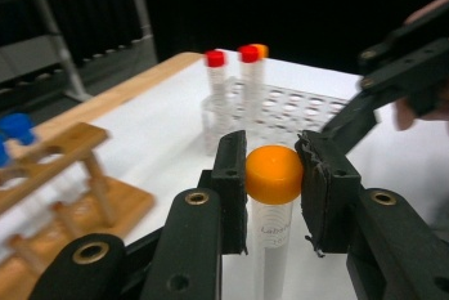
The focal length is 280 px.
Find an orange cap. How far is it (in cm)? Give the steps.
Location: (272, 164)
Endpoints: (274, 146), (274, 204)
Span in pixels = 204 - 146 = 58 px
Actual span ≈ 1.9 cm
Distance from the camera = focal length · actual span / span in pixels = 280 · 1.9 / 58 = 9.2 cm
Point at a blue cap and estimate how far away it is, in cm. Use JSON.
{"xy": [14, 124], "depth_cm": 19.2}
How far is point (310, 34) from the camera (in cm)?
101.2
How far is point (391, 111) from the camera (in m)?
0.427
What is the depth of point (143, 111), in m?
0.435
